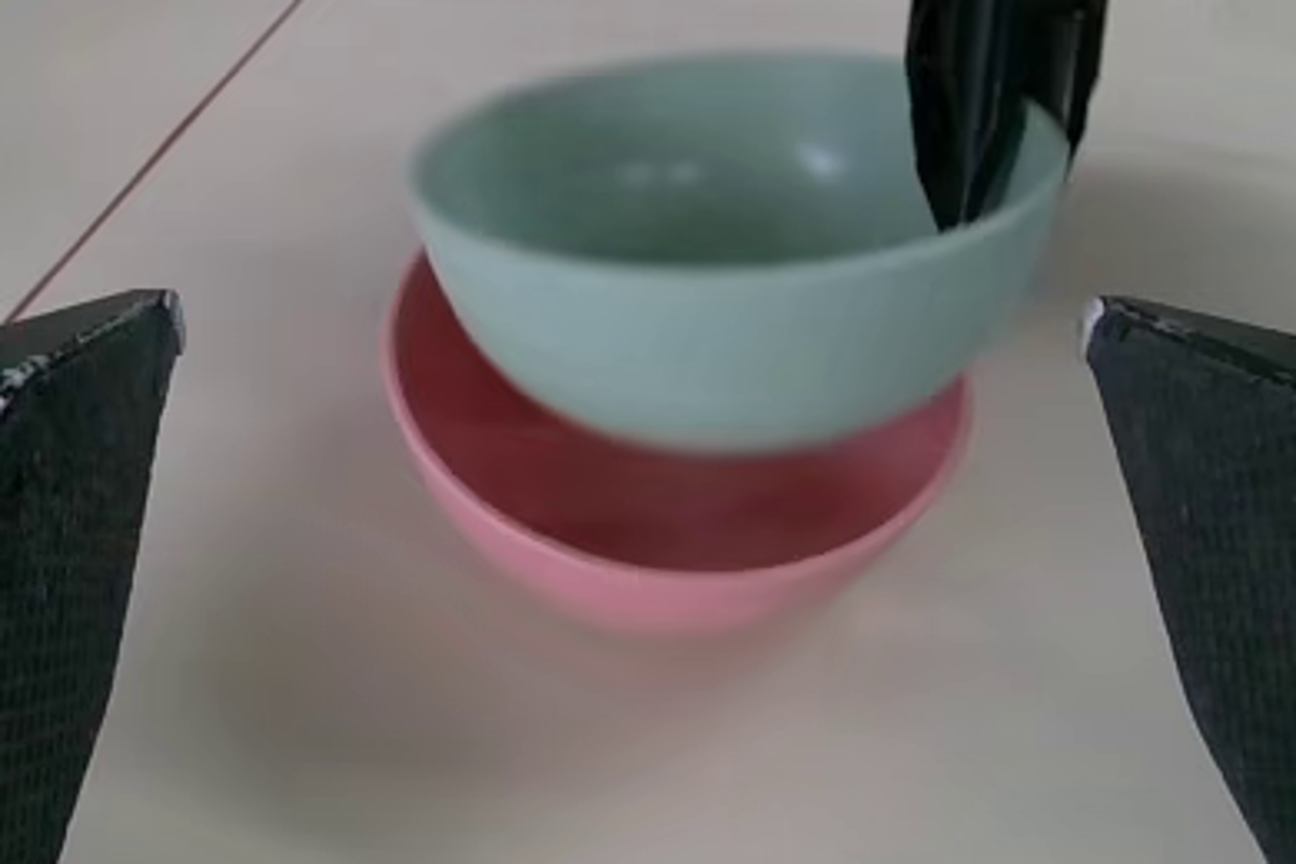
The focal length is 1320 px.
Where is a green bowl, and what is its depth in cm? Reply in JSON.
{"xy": [759, 171], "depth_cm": 29.3}
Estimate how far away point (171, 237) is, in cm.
36.5
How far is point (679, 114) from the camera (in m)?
0.295
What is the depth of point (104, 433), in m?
0.085
